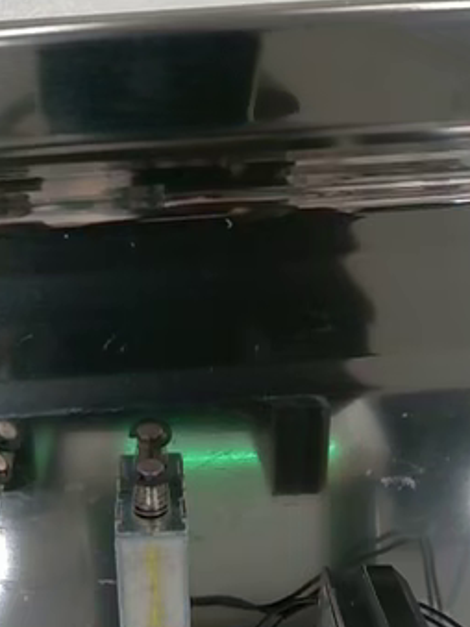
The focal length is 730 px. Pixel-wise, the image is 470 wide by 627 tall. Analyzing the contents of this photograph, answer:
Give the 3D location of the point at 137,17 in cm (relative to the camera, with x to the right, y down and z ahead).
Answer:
(-0.9, -2.7, 6.4)

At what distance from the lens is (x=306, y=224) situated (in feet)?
0.343

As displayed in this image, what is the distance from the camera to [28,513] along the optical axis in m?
0.120

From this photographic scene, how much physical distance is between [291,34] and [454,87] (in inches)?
0.66

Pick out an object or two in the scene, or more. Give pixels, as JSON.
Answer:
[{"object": "thin black cable", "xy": [291, 605]}]

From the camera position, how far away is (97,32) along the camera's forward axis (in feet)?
0.207

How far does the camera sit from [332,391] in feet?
0.382

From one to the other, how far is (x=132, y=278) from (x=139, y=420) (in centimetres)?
2.4

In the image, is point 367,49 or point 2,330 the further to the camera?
point 2,330

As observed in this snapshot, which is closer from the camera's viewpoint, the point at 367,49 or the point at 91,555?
the point at 367,49

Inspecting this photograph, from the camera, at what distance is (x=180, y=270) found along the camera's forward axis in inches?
4.15

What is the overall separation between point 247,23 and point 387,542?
0.313ft

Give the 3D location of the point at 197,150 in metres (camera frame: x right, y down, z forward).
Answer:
(-0.004, -0.016, 0.070)

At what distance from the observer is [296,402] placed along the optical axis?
11.6 centimetres

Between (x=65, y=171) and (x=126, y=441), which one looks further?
(x=126, y=441)

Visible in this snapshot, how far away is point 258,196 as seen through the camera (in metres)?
0.100

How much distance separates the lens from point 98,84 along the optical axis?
0.214ft

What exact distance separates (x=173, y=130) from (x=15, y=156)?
1.5cm
